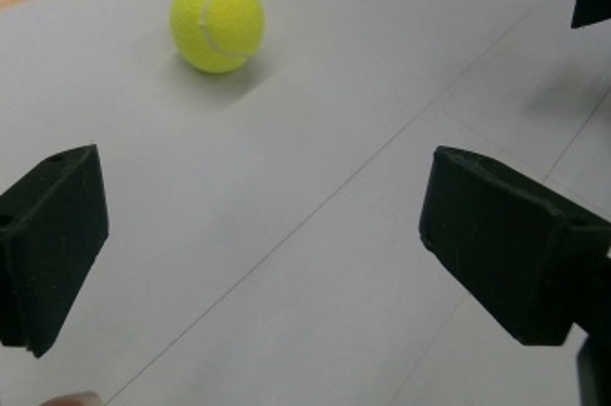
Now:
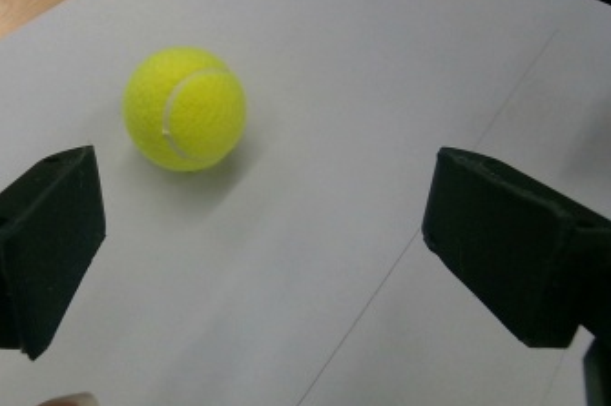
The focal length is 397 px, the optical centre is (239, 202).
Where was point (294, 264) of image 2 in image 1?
[293, 144]
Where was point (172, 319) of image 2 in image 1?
[192, 168]
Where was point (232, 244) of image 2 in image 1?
[245, 126]
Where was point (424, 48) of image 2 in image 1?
[413, 16]
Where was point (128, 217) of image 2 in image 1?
[163, 101]
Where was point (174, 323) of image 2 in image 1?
[193, 170]
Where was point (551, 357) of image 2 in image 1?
hidden
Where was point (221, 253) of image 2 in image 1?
[235, 131]
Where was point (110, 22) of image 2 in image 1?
out of view
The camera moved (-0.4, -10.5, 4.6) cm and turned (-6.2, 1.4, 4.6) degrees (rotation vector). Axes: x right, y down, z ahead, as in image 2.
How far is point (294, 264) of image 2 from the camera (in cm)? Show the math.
Match in image 1: (293, 144)
Lens distortion: small
Without the rotation = (293, 144) rotated by (6.2, -1.4, -4.6) degrees = (278, 96)
Shift in y = 96 - 264 = -168 px
Pixels from centre = 96 - 202 = -106 px
Depth = (focal length * move down - pixels from centre * move ahead) / shift = (397 * (-10.5) - (-106) * 4.6) / (-168) = (-4168.5 - (-487.6)) / (-168) = -3680.9 / (-168) = 21.9 cm
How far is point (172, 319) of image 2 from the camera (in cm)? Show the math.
Match in image 1: (192, 168)
Lens distortion: small
Without the rotation = (192, 168) rotated by (6.2, -1.4, -4.6) degrees = (177, 128)
Shift in y = 128 - 319 = -191 px
Pixels from centre = 128 - 202 = -74 px
Depth = (focal length * move down - pixels from centre * move ahead) / shift = (397 * (-10.5) - (-74) * 4.6) / (-191) = (-4168.5 - (-340.4)) / (-191) = -3828.1 / (-191) = 20.0 cm
